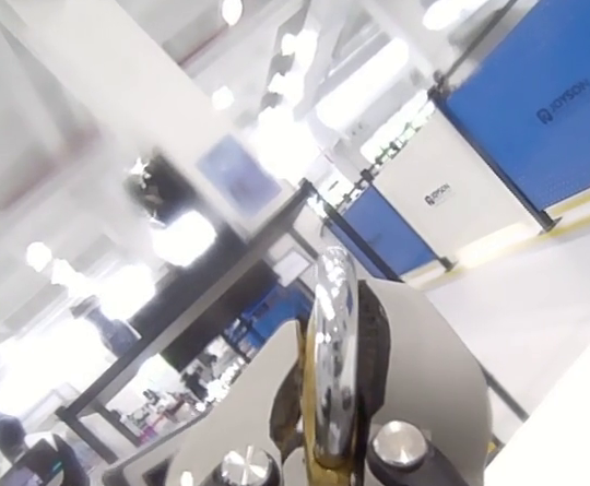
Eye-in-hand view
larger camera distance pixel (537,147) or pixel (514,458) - Pixel (537,147)
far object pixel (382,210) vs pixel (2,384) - Pixel (2,384)
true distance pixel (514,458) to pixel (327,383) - 0.58 meters
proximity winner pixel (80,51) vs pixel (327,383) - Pixel (327,383)
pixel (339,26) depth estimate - 5.72 meters
